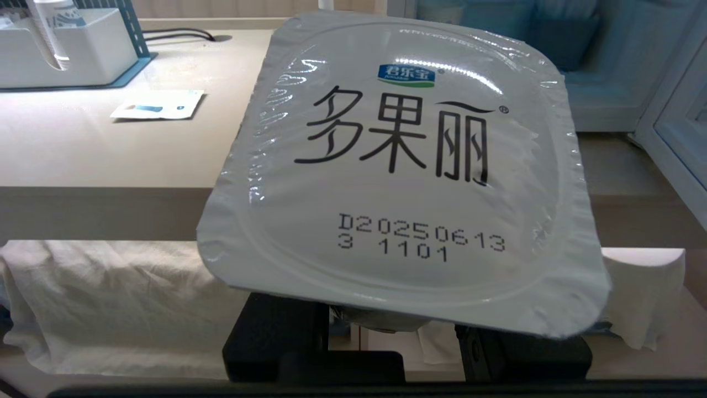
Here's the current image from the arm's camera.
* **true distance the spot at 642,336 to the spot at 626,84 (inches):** 21
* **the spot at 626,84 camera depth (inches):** 19
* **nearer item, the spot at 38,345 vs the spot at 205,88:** spot at 205,88
